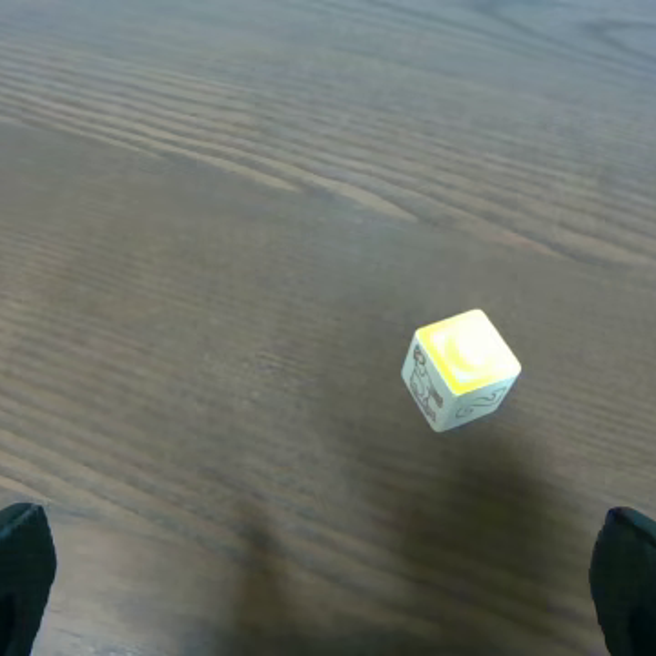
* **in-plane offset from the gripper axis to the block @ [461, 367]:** 5.1 centimetres right / 3.1 centimetres down.
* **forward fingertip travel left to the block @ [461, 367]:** 11.0 centimetres.
